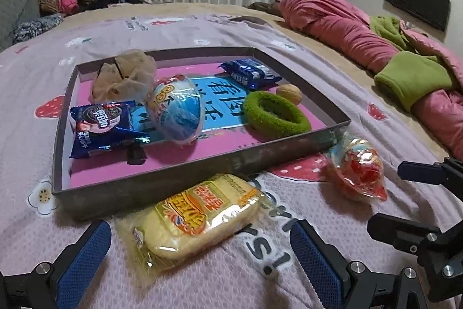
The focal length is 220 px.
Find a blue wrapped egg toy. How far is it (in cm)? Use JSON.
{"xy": [177, 110], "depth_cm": 16.3}
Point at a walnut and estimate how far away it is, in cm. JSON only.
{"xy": [288, 92], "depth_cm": 24.3}
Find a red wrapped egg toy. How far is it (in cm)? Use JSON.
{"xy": [358, 169], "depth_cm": 13.6}
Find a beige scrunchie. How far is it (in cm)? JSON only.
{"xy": [124, 74], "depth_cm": 22.2}
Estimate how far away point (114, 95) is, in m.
0.215
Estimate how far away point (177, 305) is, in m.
0.102
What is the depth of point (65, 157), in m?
0.156
